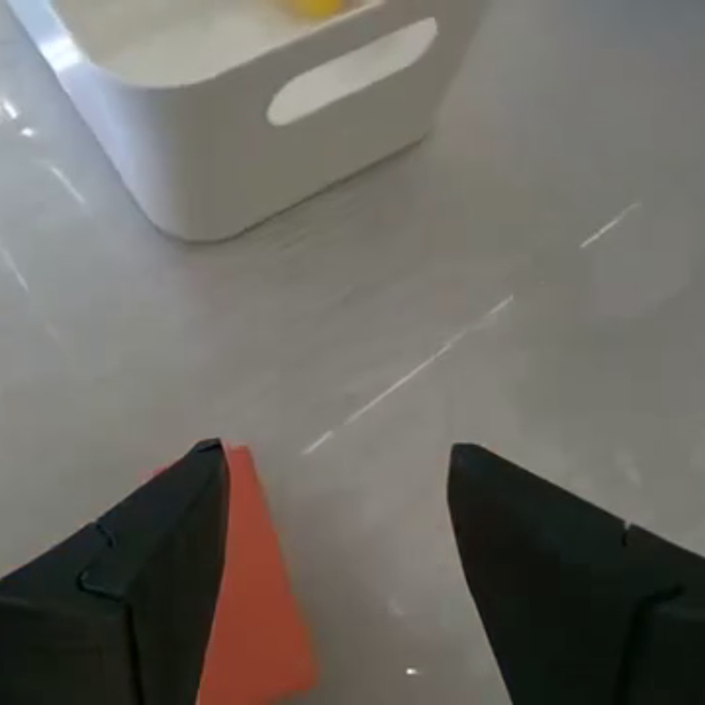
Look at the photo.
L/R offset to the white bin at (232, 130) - left by 1.0 in
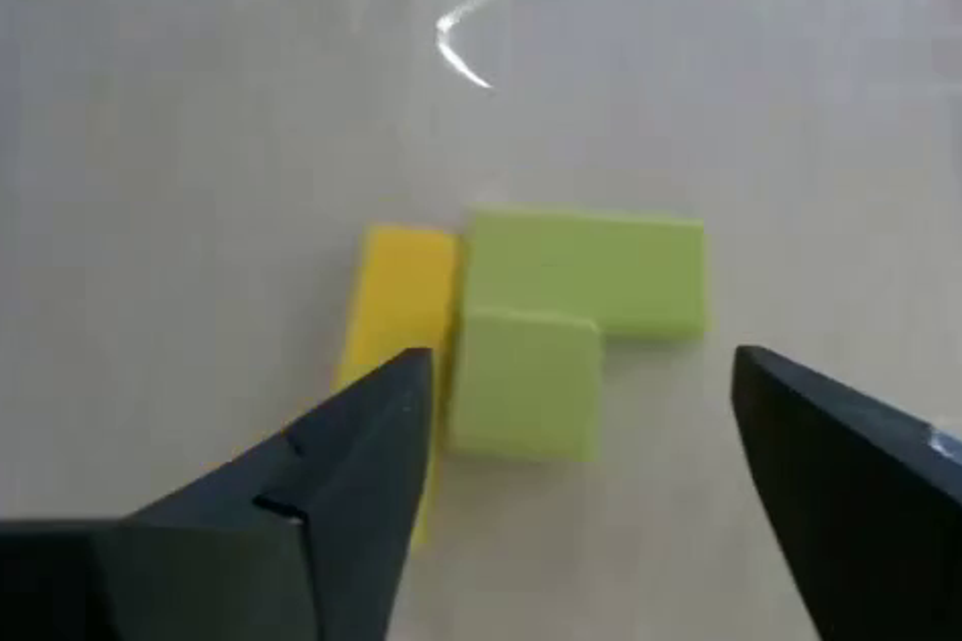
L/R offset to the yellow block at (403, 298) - left by 1.6 in
